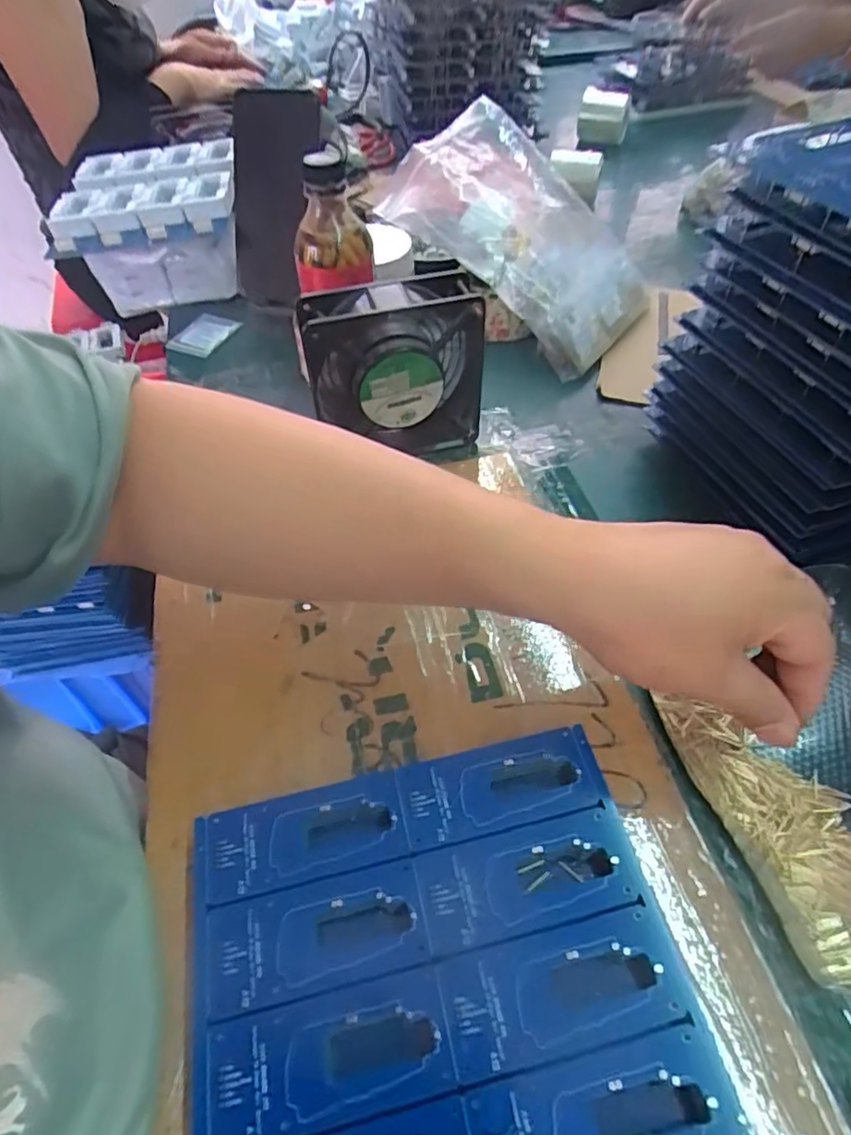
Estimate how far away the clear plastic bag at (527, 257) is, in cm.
57.2
